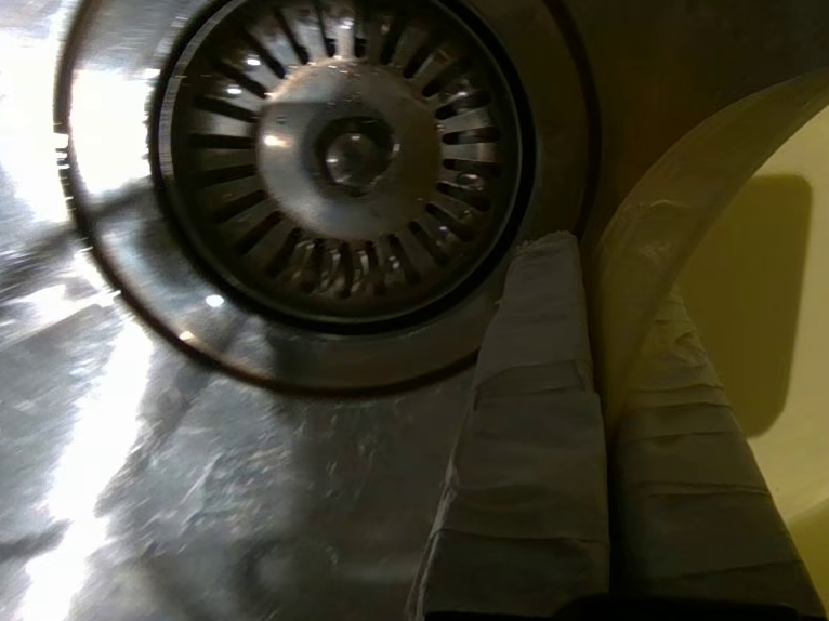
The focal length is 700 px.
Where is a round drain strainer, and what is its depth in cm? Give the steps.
Position in the image: (340, 130)
Edge pixels: (160, 167), (520, 132)
Apparent span = √((520 - 160)² + (167 - 132)²) = 362 px
True span ≈ 8.5 cm
Distance = focal length × true span / apparent span = 700 × 8.5 / 362 = 16.4 cm
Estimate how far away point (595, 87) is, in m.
0.178
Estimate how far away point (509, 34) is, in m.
0.168
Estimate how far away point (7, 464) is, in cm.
16.7
